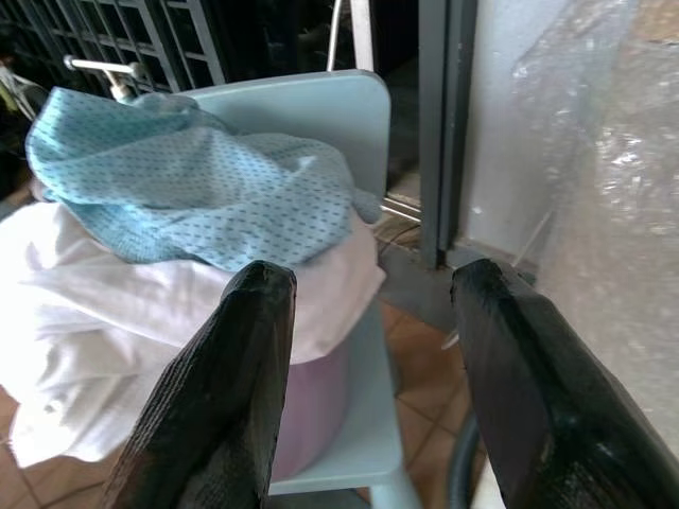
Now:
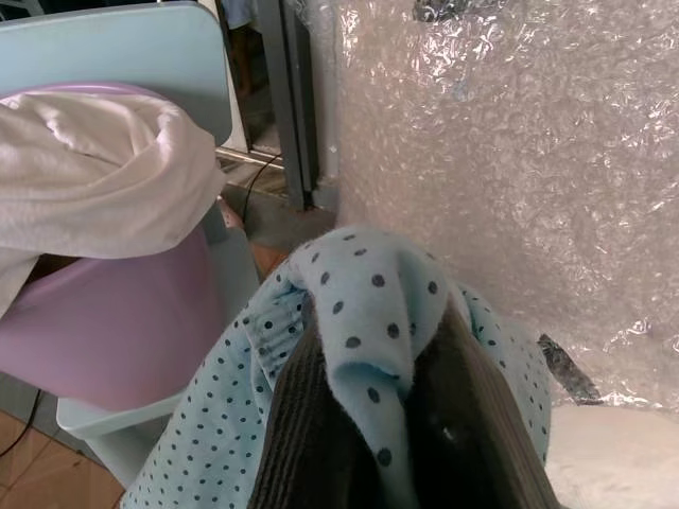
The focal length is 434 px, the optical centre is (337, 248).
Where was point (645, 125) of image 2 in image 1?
out of view
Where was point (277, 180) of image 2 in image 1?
[409, 232]
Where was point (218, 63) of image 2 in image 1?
[381, 130]
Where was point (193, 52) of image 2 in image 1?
[358, 119]
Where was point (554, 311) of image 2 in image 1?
out of view
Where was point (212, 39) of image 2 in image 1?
[380, 107]
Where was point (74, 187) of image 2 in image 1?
hidden
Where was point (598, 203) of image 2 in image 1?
out of view
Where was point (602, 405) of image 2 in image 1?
out of view
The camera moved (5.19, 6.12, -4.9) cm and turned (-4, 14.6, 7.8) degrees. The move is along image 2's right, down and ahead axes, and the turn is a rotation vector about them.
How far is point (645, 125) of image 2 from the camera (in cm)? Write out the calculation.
Match in image 1: out of view, so can't triangulate
Depth by eye ≈ 18.3 cm
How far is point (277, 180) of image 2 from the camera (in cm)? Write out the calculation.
Match in image 1: (409, 232)
Lens distortion: small
With the camera's turn undone = (409, 232) rotated by (4, -14.6, -7.8) degrees = (293, 200)
Disparity in y = 200 − 180 = 20 px
Pixels from centre = 200 − 248 = -48 px
Depth = (focal length × move down − pixels from centre × move ahead) ÷ disparity = (434 × 6.12 − (-48) × (-4.9)) ÷ 20 = (2656.08 − 235.2) ÷ 20 = 2420.88 ÷ 20 = 121.0 cm
